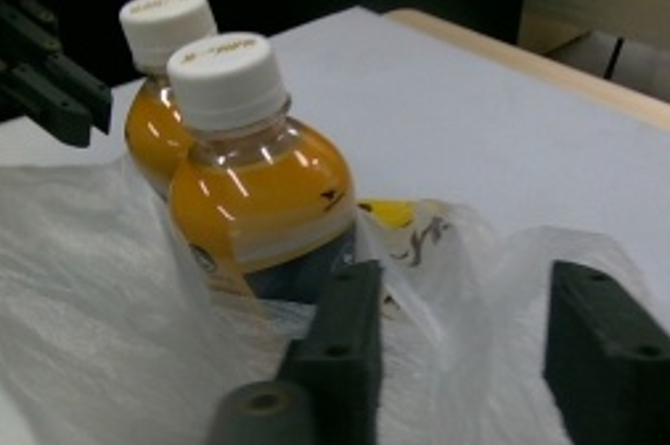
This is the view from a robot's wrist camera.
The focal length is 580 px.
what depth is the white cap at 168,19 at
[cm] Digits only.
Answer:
18.8
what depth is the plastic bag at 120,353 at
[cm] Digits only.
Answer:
29.7
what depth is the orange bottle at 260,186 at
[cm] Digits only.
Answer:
16.2
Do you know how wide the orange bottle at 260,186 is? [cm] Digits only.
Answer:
5.1
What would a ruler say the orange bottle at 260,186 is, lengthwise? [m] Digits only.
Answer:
0.076
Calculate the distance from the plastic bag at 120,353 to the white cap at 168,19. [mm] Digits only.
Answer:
181
